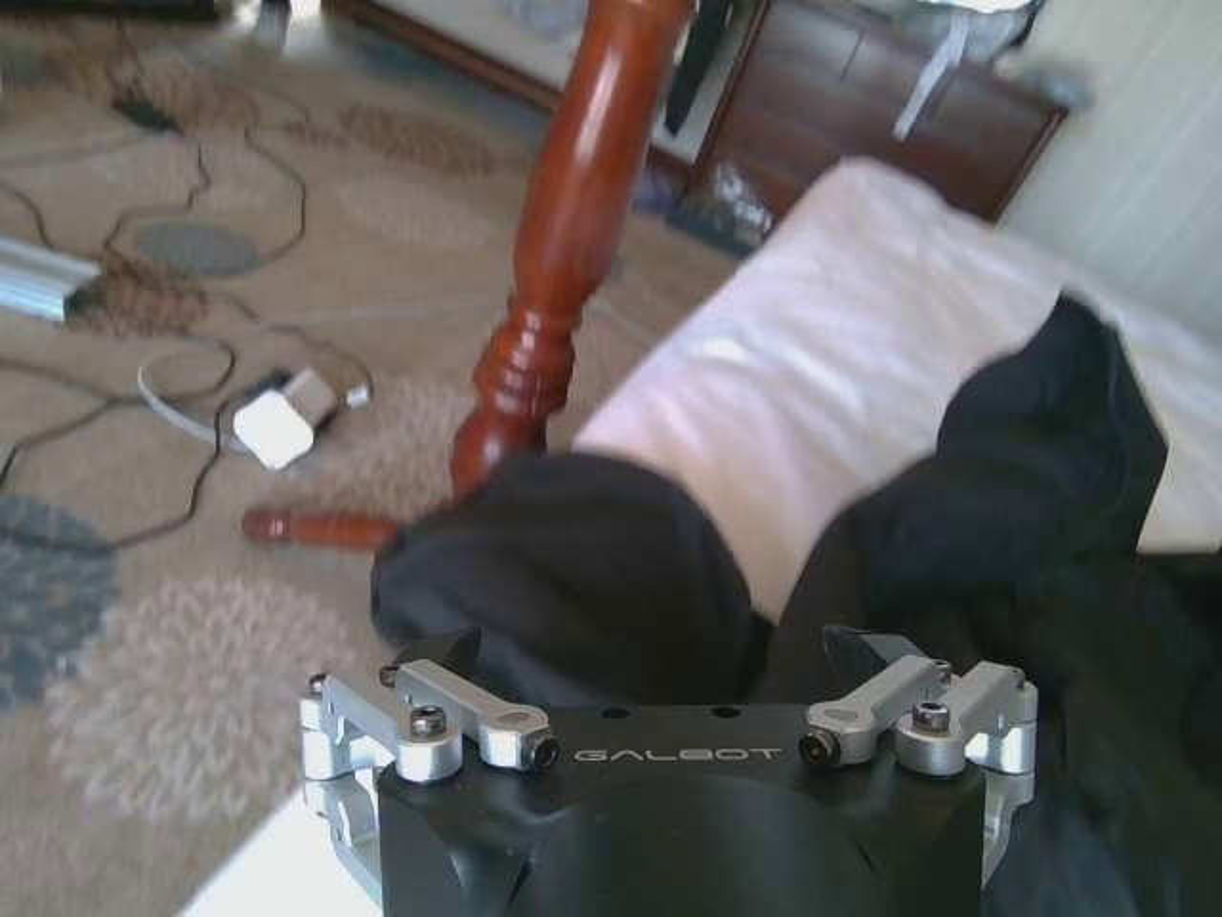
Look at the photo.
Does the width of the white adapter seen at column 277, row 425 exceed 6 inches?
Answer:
No
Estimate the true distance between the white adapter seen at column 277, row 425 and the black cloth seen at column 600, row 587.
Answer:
39.9 inches
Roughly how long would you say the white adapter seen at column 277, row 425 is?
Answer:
6.8 inches
